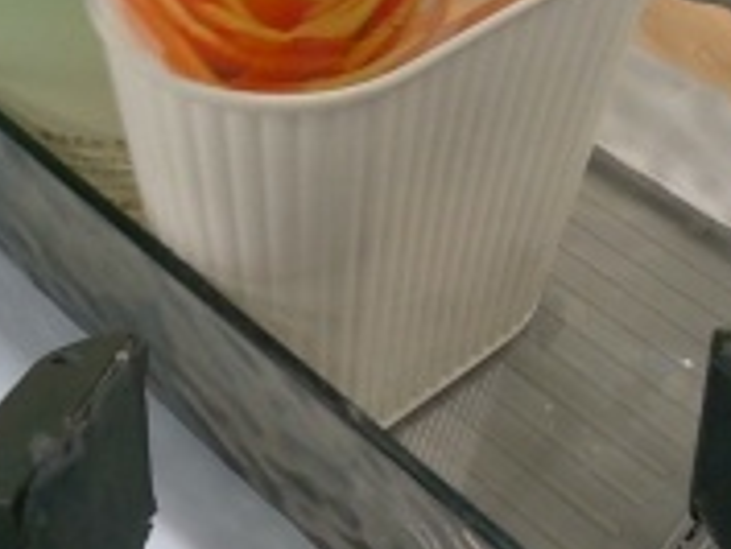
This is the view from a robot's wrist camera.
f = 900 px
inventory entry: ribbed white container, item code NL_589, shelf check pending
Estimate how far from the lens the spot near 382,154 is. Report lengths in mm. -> 133 millimeters
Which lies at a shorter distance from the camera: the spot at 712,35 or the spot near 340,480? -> The spot near 340,480
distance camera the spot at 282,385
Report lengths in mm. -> 146 millimeters
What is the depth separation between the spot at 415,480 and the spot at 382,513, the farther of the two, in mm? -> 22 millimeters
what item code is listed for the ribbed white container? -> the item code listed is NL_589.
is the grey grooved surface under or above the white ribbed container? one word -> under
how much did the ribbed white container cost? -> i can't tell the price of the container from a photo.
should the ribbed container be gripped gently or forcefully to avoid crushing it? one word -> gently
